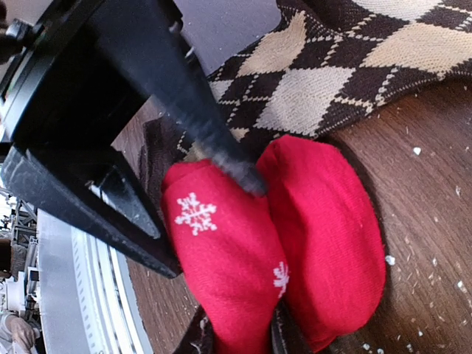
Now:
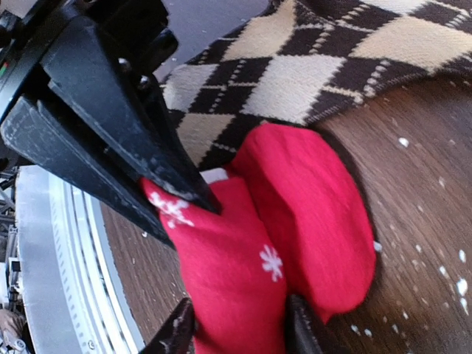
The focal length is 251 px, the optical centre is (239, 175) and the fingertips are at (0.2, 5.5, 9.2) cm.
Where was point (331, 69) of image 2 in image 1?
[342, 81]
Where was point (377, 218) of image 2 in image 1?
[390, 231]
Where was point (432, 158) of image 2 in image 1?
[448, 166]
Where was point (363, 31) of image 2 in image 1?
[373, 40]
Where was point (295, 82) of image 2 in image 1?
[307, 95]
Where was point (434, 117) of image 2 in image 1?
[447, 124]
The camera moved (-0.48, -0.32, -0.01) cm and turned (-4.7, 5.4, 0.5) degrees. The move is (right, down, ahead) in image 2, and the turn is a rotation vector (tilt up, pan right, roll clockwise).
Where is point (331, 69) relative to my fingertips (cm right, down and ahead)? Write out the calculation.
Same point in image 1: (342, 81)
Lens distortion: too large to triangulate
Estimated depth ~ 9.5 cm
Right of the camera ~ 3.9 cm
Down from the camera ~ -4.5 cm
From the fingertips = (right, down, depth) - fingertips = (3.9, -4.5, 9.5) - (0.2, 5.5, 9.2) = (3.7, -10.0, 0.3) cm
Would the fingertips close on that exact spot? no
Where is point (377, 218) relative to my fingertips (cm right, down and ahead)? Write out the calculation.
Same point in image 1: (390, 231)
Lens distortion: too large to triangulate
Estimated depth ~ 8.5 cm
Right of the camera ~ 5.3 cm
Down from the camera ~ 1.7 cm
From the fingertips = (right, down, depth) - fingertips = (5.3, 1.7, 8.5) - (0.2, 5.5, 9.2) = (5.1, -3.8, -0.7) cm
Would the fingertips close on that exact spot? no
